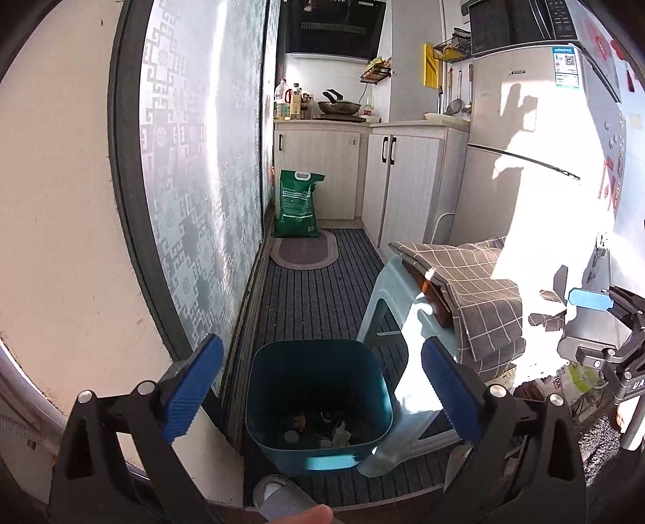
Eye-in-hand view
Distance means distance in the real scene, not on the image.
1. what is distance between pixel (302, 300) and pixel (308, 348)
Around 55.0 centimeters.
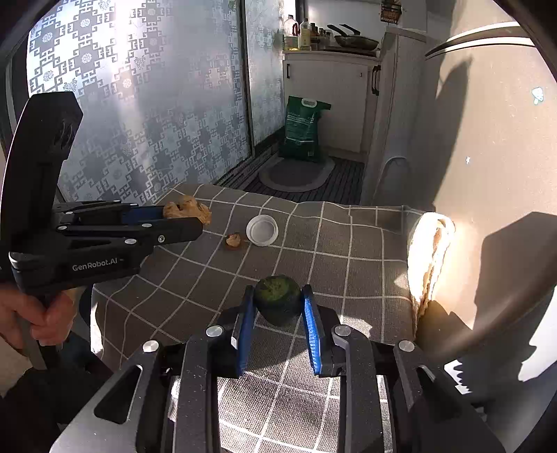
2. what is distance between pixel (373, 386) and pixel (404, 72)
Around 49.3 centimeters.
